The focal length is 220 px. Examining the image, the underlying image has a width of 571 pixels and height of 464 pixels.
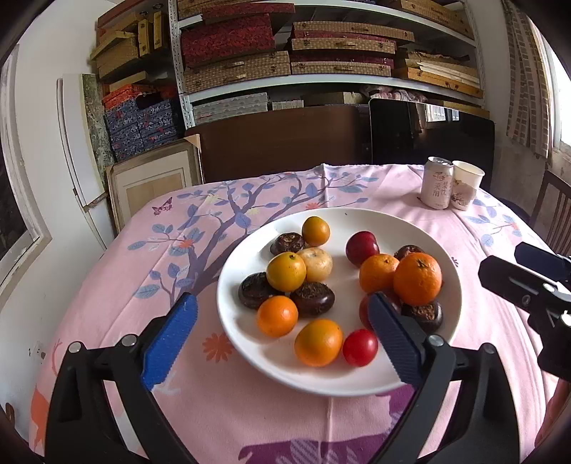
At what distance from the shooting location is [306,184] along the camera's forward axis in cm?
45.3

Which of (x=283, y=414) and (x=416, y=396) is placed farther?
(x=283, y=414)

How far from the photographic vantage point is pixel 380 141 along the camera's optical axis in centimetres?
92.2

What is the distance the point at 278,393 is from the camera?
0.146m

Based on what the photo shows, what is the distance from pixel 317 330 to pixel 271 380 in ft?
0.205

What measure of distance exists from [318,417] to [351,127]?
1.124m

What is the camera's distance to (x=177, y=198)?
0.493 metres

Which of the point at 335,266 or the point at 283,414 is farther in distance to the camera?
the point at 335,266

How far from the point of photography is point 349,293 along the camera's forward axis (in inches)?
8.61

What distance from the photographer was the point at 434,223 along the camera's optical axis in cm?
30.8

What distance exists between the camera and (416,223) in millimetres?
311

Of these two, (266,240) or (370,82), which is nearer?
(266,240)

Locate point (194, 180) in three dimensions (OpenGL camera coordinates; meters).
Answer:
(-0.445, 0.277, -1.024)

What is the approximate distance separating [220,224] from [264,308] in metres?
0.230

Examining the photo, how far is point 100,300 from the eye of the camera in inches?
9.04

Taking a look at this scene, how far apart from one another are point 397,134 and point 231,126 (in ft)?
2.713

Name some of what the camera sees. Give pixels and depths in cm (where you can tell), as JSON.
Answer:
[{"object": "yellow-orange citrus", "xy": [286, 271], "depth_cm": 19.3}, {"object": "chair", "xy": [557, 217]}, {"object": "white plate", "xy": [395, 231], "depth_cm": 26.8}, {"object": "big orange", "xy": [417, 278], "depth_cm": 14.8}]

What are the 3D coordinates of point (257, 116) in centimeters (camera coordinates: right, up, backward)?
(-12.4, 58.3, -96.1)
